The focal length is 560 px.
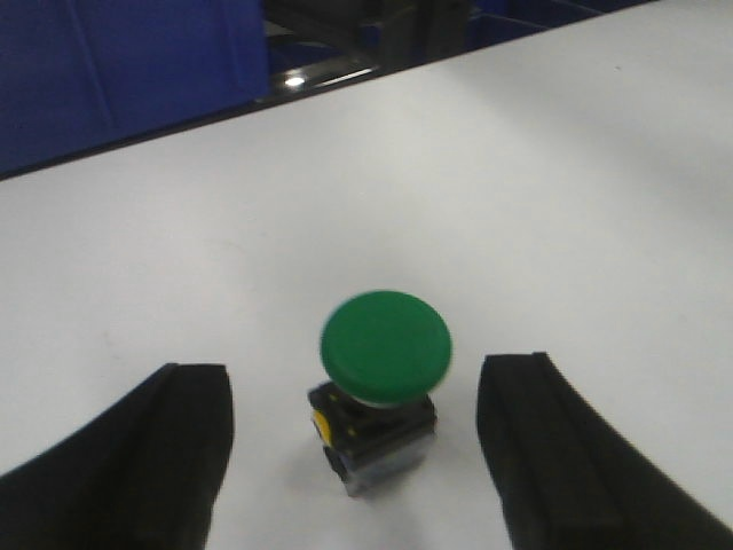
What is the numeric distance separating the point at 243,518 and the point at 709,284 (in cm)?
24.0

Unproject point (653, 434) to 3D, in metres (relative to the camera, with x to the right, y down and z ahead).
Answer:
(0.119, 0.074, 0.226)

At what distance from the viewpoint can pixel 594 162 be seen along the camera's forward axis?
13.58 inches

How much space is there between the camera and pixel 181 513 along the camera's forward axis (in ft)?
0.27

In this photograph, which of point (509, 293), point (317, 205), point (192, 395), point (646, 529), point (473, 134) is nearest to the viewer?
point (646, 529)

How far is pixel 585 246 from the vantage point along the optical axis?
0.29 metres

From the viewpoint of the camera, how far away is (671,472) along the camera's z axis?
0.23 metres

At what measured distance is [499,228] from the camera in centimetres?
30.4

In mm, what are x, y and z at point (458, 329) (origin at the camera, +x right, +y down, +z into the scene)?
(48, 36, 258)

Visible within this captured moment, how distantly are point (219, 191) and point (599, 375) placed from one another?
0.710 feet

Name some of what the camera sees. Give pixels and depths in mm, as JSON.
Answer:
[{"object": "white table", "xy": [515, 172], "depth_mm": 338}, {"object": "green button", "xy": [386, 347], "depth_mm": 171}]

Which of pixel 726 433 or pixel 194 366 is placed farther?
pixel 726 433

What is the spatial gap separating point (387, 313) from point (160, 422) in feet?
0.33

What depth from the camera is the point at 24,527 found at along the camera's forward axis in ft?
0.20

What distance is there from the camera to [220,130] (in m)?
0.37

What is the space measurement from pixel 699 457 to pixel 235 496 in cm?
17.8

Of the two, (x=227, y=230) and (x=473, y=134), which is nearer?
(x=227, y=230)

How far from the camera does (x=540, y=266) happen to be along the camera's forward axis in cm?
28.6
